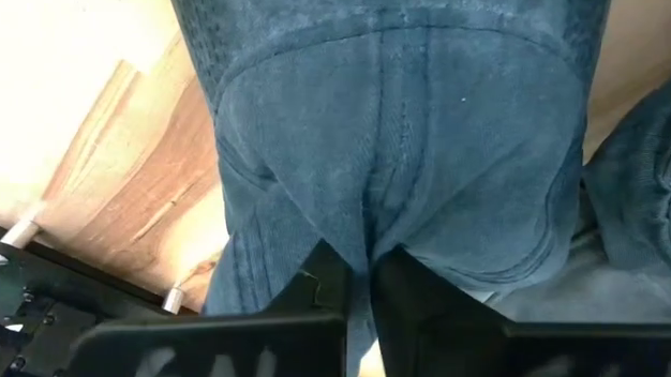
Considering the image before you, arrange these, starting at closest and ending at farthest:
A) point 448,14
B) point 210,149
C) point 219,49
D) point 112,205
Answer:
point 448,14
point 219,49
point 210,149
point 112,205

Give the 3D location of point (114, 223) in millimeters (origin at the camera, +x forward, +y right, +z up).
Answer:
(230, -147, -23)

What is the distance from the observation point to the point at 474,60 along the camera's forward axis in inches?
3.57

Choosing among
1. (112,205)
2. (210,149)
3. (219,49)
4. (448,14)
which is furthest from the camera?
(112,205)

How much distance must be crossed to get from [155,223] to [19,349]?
105mm

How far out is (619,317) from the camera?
16.0cm

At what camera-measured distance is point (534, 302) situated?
0.551ft

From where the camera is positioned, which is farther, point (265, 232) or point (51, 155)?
point (51, 155)

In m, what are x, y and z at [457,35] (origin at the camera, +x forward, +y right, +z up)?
(0.089, 0.031, 0.039)

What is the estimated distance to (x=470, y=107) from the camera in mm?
93

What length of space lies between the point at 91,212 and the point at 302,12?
208 millimetres

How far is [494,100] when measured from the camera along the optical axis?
3.68 inches

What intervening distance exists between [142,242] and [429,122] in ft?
0.753

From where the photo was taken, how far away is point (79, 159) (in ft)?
0.638

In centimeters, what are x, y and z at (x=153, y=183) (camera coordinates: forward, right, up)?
(20.4, -10.7, 0.3)

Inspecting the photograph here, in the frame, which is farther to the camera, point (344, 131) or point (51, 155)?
point (51, 155)

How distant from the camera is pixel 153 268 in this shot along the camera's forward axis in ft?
0.865

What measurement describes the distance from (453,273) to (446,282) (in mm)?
38

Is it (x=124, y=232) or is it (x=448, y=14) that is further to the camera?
(x=124, y=232)

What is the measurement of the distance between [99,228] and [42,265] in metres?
0.039

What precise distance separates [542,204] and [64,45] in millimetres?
199

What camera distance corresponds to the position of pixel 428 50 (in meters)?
0.089

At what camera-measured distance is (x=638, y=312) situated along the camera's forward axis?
15.8 centimetres
